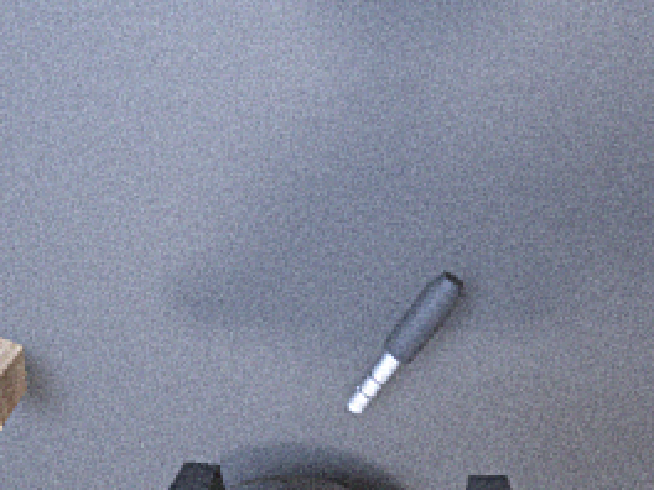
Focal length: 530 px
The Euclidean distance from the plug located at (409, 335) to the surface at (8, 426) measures 0.203 metres.
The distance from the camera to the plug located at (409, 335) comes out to 0.163 metres.
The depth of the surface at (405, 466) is 0.205 metres.
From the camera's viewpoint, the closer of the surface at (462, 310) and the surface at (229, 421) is the surface at (462, 310).
